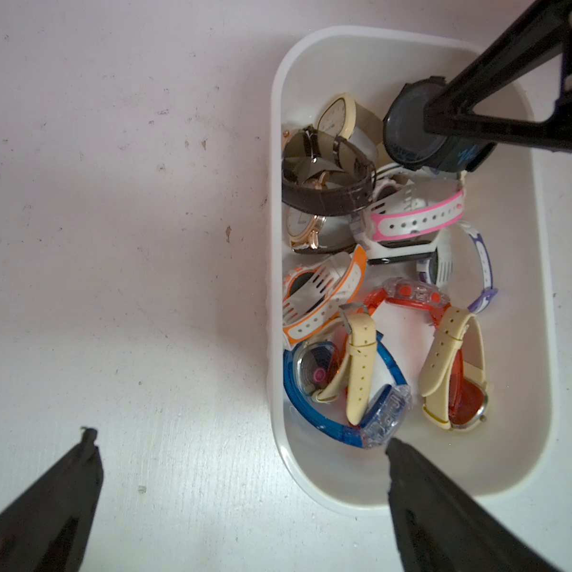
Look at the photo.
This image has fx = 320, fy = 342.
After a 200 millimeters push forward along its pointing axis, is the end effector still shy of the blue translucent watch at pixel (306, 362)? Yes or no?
No

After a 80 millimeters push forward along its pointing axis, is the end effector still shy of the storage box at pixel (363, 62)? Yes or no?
Yes

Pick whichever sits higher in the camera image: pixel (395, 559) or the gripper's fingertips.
In the camera image, the gripper's fingertips appear higher than pixel (395, 559).

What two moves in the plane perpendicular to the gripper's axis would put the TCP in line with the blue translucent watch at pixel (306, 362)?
Shift 44 millimeters right and 52 millimeters down.

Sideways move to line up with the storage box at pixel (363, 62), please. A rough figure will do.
My estimate is 78 millimeters right.

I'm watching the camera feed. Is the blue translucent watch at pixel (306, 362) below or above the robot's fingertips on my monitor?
The blue translucent watch at pixel (306, 362) appears above the robot's fingertips in the image.

